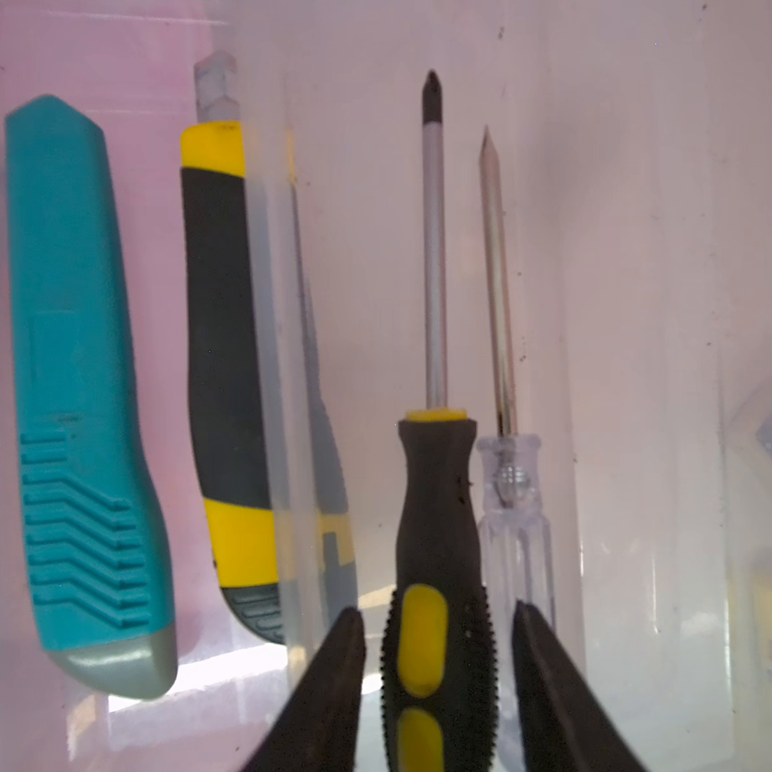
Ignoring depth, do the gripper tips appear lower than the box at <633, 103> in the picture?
Yes.
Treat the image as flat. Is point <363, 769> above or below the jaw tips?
Below.
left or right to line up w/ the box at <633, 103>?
Right.
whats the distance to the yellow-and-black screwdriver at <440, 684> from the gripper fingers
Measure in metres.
0.010 metres.
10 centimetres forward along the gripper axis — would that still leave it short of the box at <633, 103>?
Yes.
